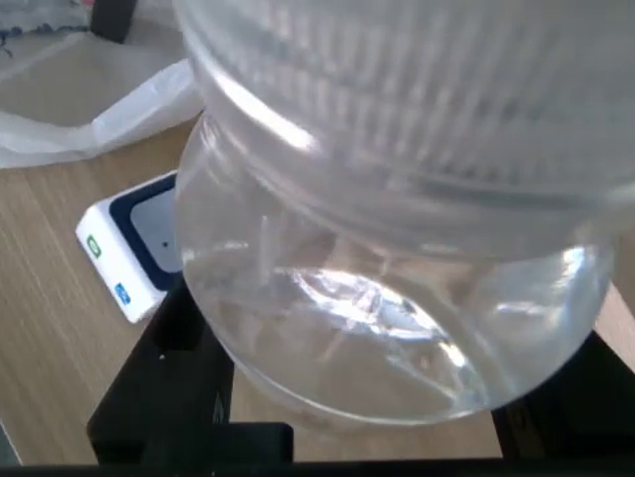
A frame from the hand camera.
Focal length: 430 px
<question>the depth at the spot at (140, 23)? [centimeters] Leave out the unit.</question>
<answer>40.4</answer>
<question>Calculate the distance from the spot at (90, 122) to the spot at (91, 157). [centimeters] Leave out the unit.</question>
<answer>3.8</answer>
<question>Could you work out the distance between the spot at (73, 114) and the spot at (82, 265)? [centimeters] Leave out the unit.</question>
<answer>13.2</answer>
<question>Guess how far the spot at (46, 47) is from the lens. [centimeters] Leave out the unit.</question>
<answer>37.0</answer>
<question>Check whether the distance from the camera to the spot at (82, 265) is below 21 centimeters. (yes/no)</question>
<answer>No</answer>
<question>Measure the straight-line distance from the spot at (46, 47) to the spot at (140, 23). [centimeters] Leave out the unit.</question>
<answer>8.5</answer>
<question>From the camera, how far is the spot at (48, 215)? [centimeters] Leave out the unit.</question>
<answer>32.9</answer>
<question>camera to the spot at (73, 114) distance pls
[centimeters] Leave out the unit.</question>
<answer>36.1</answer>
